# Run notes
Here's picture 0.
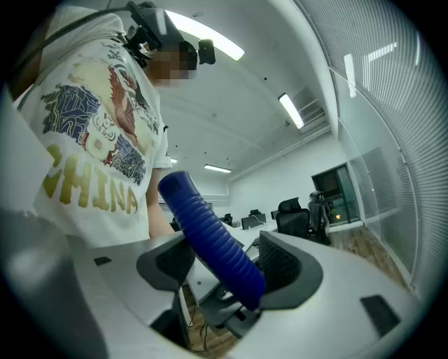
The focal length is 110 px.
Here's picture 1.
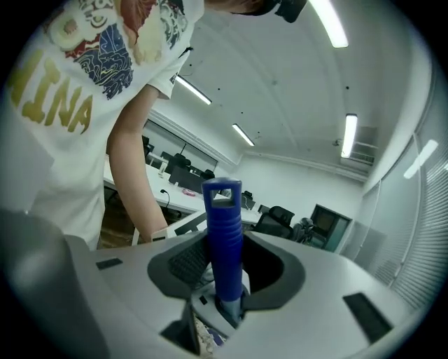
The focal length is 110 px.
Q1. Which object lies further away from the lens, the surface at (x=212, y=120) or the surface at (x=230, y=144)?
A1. surface at (x=230, y=144)

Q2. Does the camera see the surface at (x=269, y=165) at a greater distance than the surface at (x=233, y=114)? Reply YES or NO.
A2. YES.

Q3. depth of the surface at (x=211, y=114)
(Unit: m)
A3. 4.01

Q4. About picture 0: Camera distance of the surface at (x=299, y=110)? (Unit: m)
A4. 2.18

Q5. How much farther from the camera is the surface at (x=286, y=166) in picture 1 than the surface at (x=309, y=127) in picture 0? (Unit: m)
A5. 1.08

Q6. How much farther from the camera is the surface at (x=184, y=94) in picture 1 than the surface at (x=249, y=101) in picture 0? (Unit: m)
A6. 0.88

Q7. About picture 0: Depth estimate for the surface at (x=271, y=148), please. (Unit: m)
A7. 4.03

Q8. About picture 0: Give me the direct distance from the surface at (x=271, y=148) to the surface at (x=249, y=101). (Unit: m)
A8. 2.22

